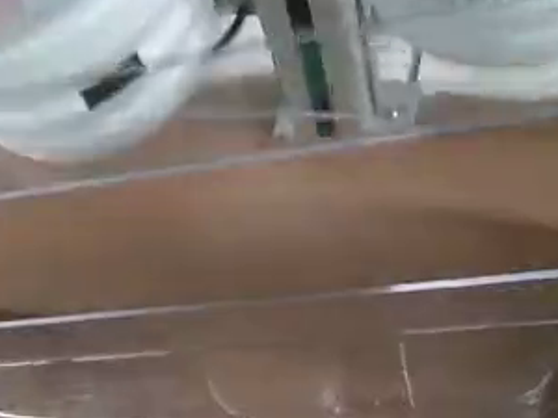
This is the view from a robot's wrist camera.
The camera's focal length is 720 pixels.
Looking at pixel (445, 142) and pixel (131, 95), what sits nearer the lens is pixel (131, 95).
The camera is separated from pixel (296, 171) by 0.387 m.
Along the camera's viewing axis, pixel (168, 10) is 0.152 m out.
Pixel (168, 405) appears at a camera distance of 0.335 m.
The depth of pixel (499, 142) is 0.371 m.
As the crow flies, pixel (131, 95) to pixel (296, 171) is 0.237 m.
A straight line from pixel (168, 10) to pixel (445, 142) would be 0.248 m long.
